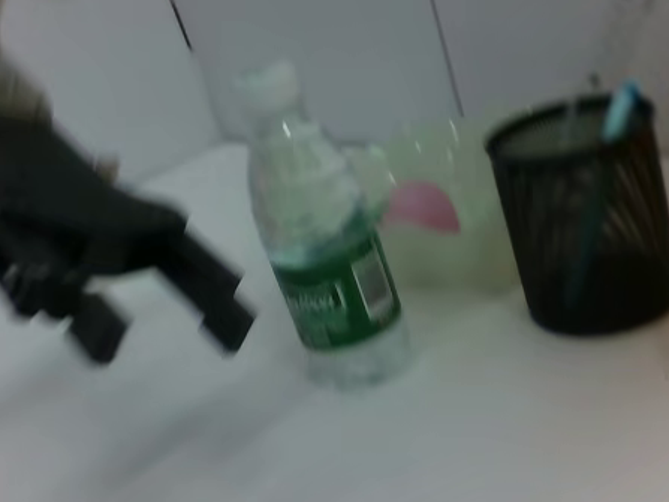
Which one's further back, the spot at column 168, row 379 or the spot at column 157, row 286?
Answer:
Between the spot at column 157, row 286 and the spot at column 168, row 379, the one that lies farther from the camera is the spot at column 157, row 286.
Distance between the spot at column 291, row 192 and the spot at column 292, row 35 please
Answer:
In the real scene, the spot at column 291, row 192 and the spot at column 292, row 35 are separated by 0.486 meters, point to point.
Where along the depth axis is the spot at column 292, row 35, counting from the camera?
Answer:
In this image, the depth of the spot at column 292, row 35 is roughly 0.899 meters.
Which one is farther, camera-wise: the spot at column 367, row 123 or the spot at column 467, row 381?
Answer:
From the camera's viewpoint, the farther of the spot at column 367, row 123 and the spot at column 467, row 381 is the spot at column 367, row 123.
